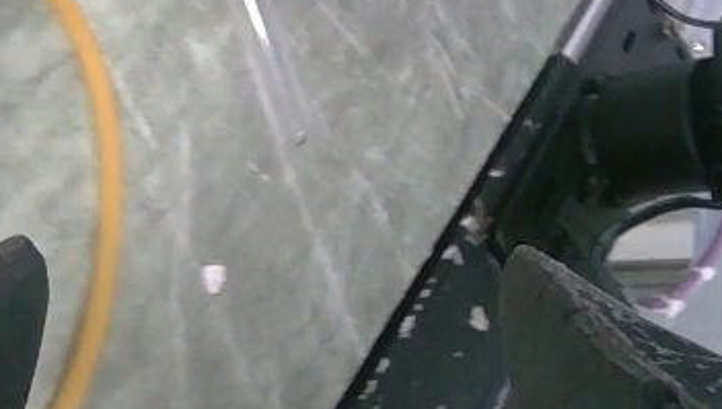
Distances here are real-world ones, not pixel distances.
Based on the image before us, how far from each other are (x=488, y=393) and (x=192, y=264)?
15.5 cm

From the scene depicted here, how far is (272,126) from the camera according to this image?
0.336m

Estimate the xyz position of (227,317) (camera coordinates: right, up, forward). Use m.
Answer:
(-0.048, -0.040, 0.317)

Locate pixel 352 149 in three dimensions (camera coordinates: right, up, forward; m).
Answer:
(-0.004, 0.023, 0.361)

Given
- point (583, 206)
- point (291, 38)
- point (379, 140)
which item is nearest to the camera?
point (291, 38)

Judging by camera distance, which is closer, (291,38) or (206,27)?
(206,27)

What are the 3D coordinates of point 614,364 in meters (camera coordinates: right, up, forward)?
(0.027, -0.017, 0.097)

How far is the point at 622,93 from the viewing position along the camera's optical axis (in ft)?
1.386

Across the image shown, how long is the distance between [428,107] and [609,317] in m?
0.286

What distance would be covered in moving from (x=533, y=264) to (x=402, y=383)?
0.791 ft

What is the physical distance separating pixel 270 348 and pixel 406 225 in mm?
84

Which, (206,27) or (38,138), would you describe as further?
(206,27)

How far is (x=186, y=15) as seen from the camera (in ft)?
1.035

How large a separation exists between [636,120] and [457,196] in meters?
0.091

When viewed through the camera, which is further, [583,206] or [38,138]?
[583,206]

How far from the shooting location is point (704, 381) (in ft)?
0.301

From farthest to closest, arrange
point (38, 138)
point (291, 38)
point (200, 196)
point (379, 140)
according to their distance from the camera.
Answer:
point (379, 140) → point (291, 38) → point (200, 196) → point (38, 138)

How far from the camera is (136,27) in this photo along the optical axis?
0.302 meters

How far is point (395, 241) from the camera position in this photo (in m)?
0.372

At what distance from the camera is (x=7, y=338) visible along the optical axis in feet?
0.421

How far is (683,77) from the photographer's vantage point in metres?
0.401

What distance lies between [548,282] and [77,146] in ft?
0.660

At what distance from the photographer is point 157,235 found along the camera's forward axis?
0.301 meters
